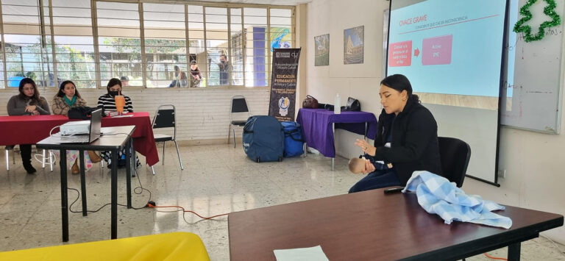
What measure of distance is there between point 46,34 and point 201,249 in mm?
6362

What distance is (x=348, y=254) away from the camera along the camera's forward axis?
1077 mm

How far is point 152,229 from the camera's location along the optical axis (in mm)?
3119

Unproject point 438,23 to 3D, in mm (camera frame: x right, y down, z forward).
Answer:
(1413, -964, 3643)

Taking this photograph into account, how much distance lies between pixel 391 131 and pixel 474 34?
140 cm

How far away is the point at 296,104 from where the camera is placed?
7.55 m

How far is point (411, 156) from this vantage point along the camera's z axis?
220 cm

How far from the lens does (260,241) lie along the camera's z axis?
117cm

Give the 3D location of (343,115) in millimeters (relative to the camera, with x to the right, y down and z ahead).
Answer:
(756, -192, 5020)

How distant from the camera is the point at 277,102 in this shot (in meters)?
6.68

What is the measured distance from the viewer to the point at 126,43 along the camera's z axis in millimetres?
6695

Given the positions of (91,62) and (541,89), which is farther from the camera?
(91,62)

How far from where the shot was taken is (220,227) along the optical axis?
3.16 metres

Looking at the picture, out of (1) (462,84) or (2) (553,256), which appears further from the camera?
(1) (462,84)

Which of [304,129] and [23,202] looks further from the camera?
[304,129]

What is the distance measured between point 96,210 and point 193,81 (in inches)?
153

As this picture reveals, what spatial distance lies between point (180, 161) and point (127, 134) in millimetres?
2061

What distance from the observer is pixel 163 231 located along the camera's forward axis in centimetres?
308

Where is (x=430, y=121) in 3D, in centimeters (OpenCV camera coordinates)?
(82, -5, 223)

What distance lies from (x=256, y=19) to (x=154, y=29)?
1787mm

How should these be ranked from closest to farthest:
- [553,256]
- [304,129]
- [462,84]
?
1. [553,256]
2. [462,84]
3. [304,129]

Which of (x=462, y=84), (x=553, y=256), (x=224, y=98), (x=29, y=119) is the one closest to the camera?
(x=553, y=256)

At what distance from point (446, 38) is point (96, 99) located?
17.8 feet
